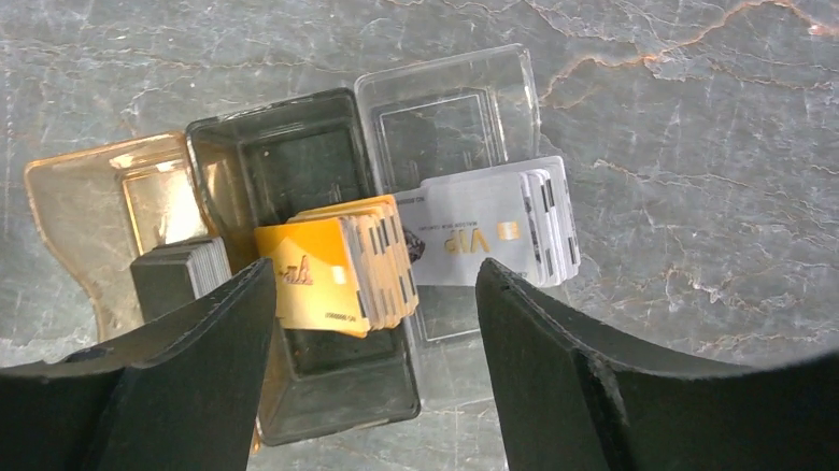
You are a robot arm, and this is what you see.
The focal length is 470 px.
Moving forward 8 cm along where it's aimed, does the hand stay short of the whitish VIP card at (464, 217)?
no
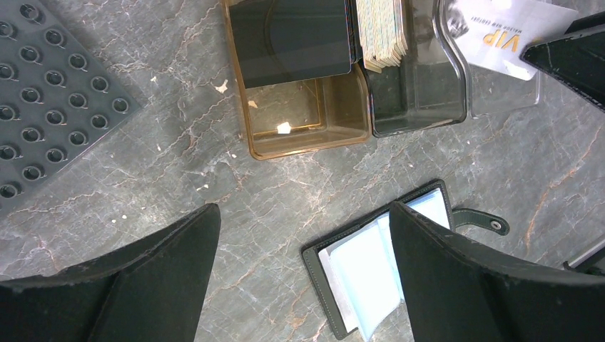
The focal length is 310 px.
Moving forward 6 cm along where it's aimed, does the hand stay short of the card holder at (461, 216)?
yes
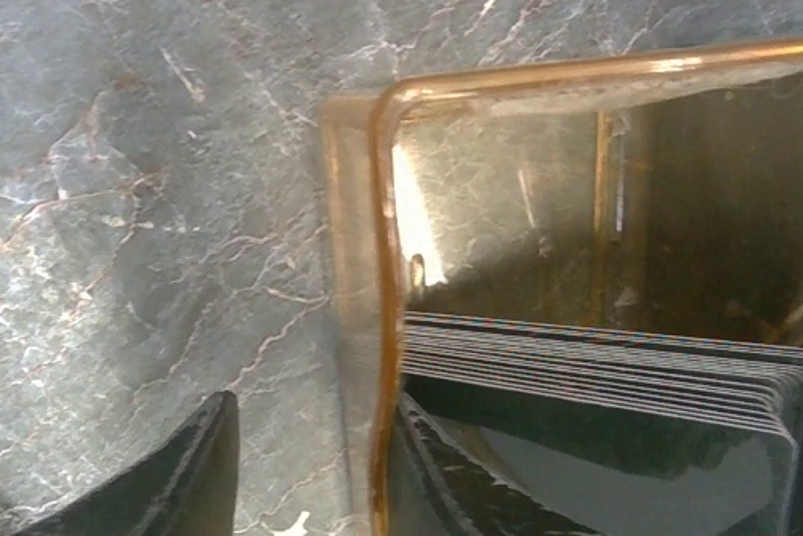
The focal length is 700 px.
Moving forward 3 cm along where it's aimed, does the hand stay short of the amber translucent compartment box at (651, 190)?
yes
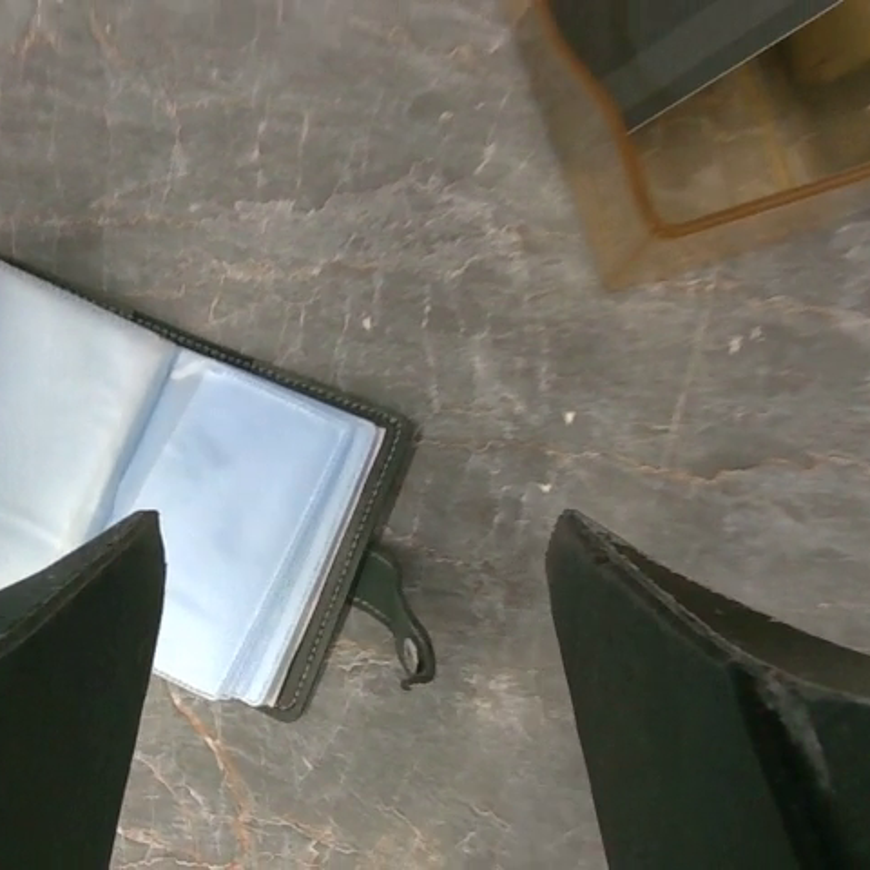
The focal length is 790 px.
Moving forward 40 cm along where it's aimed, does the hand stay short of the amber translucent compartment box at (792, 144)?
no
